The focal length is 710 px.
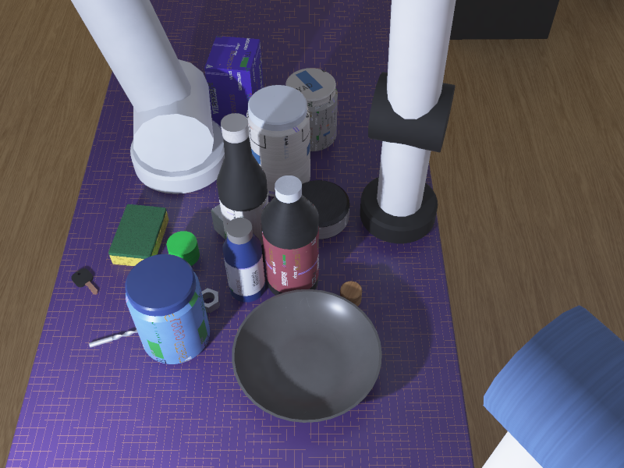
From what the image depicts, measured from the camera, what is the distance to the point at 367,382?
804 mm

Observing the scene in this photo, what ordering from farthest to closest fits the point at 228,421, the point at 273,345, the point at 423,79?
the point at 273,345
the point at 228,421
the point at 423,79

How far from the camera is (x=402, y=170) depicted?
0.876m

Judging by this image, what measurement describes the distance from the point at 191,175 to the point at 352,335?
1.088 ft

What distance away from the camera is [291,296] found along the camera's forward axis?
873 millimetres

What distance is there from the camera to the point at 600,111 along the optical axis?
7.815 ft

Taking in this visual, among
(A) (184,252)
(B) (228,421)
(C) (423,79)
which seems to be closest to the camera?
(C) (423,79)

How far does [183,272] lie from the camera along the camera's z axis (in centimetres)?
78.5

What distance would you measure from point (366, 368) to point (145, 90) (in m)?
0.444

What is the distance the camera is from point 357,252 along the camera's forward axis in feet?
3.124

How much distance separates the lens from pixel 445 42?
0.713 meters

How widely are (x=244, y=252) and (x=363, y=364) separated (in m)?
0.192

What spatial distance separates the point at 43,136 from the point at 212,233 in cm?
157.8

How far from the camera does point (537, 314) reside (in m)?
1.886

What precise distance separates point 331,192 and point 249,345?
25.2cm

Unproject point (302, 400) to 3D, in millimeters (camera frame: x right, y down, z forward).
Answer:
(-11, 192, 815)

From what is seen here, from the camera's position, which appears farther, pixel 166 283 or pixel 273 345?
pixel 273 345

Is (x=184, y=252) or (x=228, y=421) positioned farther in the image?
(x=184, y=252)

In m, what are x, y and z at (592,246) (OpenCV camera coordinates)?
(0.806, 0.035, 2.028)

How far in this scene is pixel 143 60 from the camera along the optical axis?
2.842ft

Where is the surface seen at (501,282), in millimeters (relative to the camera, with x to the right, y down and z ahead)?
(523, 135, 1951)

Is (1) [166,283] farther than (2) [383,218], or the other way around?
(2) [383,218]

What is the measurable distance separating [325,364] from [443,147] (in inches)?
61.37
